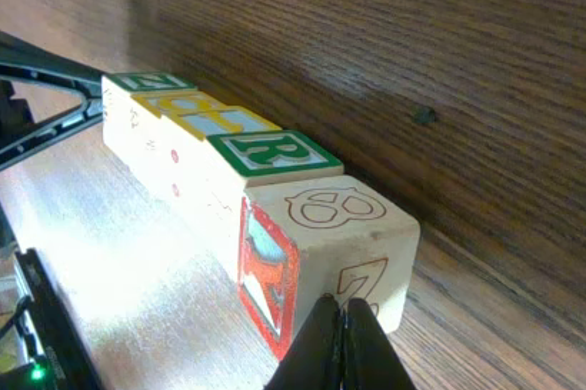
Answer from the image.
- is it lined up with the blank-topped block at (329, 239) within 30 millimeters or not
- yep
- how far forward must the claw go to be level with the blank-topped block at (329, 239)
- approximately 0.6 centimeters
